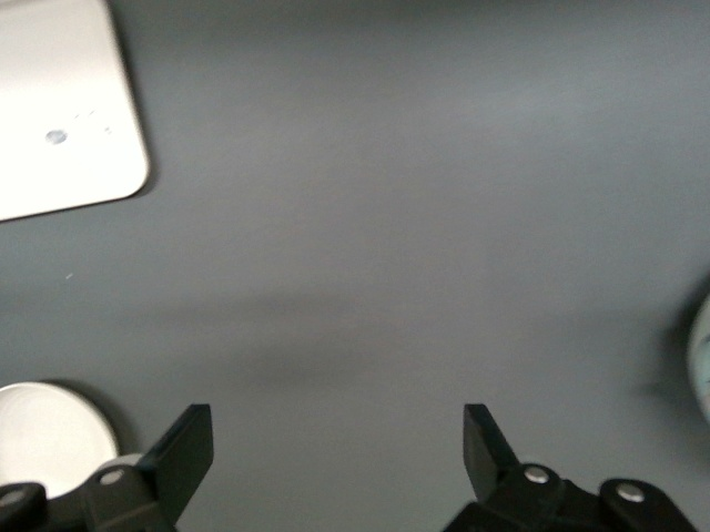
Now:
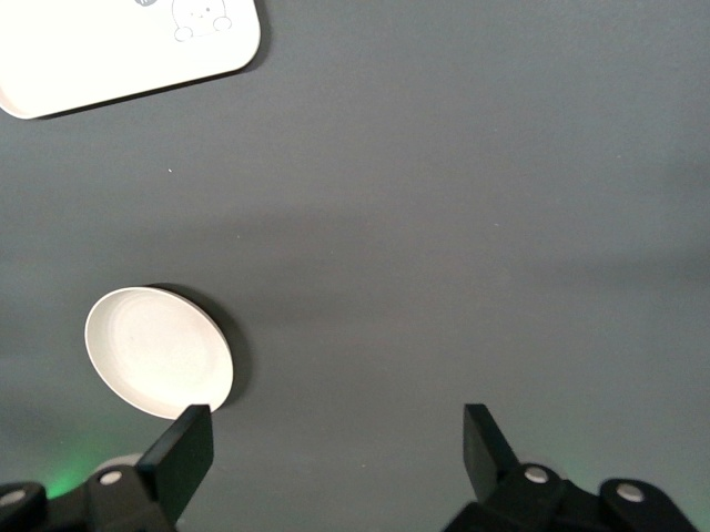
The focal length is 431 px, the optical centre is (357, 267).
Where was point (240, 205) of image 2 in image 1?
[129, 307]
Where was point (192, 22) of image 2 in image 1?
[91, 158]
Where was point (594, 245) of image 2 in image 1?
[436, 345]
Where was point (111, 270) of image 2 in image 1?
[7, 366]
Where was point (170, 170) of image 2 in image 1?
[68, 275]
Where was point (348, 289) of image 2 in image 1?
[227, 384]
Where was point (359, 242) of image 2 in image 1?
[235, 341]
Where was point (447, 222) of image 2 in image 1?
[309, 324]
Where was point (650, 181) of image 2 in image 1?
[473, 291]
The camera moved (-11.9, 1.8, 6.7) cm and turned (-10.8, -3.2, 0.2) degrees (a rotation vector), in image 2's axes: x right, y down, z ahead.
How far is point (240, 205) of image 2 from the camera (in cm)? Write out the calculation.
Match in image 1: (129, 307)
Lens distortion: small
With the camera's turn undone = (129, 307) rotated by (10.8, 3.2, -0.2) degrees = (159, 226)
Shift in x = 159 - 240 = -81 px
Pixels from centre = 159 - 357 = -198 px
Depth = (focal length × move right - pixels from centre × move ahead) / shift = (431 × (-11.9) - (-198) × 6.7) / (-81) = (-5128.9 - (-1326.6)) / (-81) = -3802.3 / (-81) = 46.9 cm
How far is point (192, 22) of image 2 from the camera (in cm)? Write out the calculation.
Match in image 1: (91, 158)
Lens distortion: small
With the camera's turn undone = (91, 158) rotated by (10.8, 3.2, -0.2) degrees = (106, 72)
Shift in x = 106 - 192 = -86 px
Pixels from centre = 106 - 357 = -251 px
Depth = (focal length × move right - pixels from centre × move ahead) / shift = (431 × (-11.9) - (-251) × 6.7) / (-86) = (-5128.9 - (-1681.7)) / (-86) = -3447.2 / (-86) = 40.1 cm
